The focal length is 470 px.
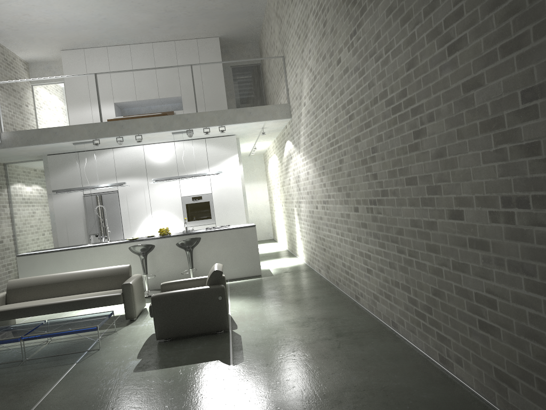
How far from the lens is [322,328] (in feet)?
16.7

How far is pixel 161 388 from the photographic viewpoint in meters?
3.95

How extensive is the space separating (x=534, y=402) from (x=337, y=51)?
13.8 feet

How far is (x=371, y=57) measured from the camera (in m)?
4.42

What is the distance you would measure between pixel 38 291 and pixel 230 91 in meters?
8.49

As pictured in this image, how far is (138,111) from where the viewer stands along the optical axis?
44.4 ft

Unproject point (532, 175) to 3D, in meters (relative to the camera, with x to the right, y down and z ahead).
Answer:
(1.28, -0.15, 2.34)

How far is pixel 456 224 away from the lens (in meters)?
3.18

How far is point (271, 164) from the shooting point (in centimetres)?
1433

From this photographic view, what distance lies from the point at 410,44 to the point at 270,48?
832 centimetres

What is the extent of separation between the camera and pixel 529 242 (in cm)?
243

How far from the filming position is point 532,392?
101 inches

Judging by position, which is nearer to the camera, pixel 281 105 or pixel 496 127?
pixel 496 127

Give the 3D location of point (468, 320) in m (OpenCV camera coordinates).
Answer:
(1.31, 0.77, 3.17)

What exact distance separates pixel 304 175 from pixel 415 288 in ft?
16.3

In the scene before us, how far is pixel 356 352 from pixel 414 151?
6.07 feet

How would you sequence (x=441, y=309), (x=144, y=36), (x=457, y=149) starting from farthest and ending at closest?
(x=144, y=36) → (x=441, y=309) → (x=457, y=149)

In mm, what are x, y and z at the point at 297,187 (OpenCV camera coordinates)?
(515, -360, 9816)

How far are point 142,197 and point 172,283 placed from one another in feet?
16.4

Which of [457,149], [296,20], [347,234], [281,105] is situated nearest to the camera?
[457,149]

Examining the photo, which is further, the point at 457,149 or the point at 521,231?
the point at 457,149

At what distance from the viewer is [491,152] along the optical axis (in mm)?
2661

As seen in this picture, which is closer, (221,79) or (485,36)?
(485,36)
